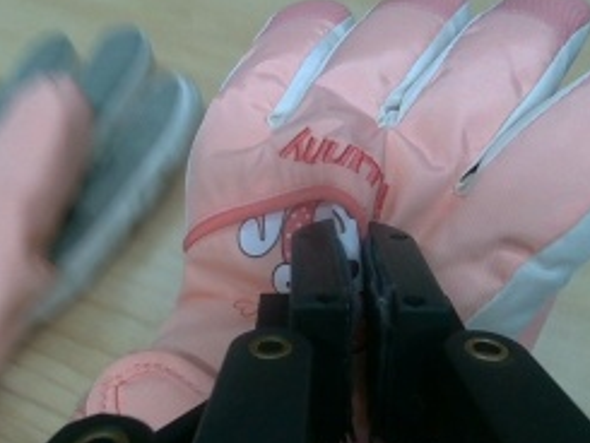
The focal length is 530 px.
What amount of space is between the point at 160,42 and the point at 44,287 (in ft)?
0.491

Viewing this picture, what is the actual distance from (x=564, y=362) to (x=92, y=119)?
0.646 ft

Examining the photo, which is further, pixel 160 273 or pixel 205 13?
pixel 205 13

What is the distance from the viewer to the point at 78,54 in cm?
26.0

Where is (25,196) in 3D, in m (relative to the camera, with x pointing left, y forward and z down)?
(0.084, 0.164, -0.008)

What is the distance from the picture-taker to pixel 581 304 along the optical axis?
0.681ft

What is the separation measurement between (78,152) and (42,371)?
7.8 cm

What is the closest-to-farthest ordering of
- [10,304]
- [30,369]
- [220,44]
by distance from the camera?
[10,304] → [30,369] → [220,44]

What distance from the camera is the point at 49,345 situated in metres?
0.188

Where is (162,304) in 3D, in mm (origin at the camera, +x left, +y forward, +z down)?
(50, 198, 32)

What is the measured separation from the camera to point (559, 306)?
0.678 feet

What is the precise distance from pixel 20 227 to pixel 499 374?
147mm

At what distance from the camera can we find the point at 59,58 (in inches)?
9.57

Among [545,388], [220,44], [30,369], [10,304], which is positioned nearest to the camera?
[545,388]

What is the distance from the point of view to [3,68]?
25.3 cm

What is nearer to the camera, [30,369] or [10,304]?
[10,304]

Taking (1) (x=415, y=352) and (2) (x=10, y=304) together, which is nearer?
(1) (x=415, y=352)

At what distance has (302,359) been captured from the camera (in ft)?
0.223

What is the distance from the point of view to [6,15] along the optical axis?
272 mm

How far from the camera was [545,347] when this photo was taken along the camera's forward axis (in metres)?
0.198

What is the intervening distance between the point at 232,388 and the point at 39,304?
0.138 metres

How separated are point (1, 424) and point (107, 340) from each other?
0.141 feet

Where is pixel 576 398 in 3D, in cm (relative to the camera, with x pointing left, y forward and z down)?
(-10.4, 18.9, 6.5)
